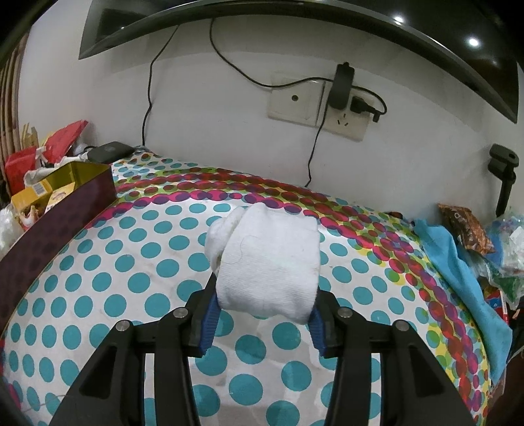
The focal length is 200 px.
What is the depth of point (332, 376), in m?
0.12
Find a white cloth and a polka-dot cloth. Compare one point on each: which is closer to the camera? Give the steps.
White cloth: pixel (262, 253), depth ≈ 9.3 cm
Polka-dot cloth: pixel (137, 263), depth ≈ 17.9 cm
Depths: 9.3 < 17.9
Answer: white cloth
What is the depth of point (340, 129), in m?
0.29
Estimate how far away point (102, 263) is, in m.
0.17
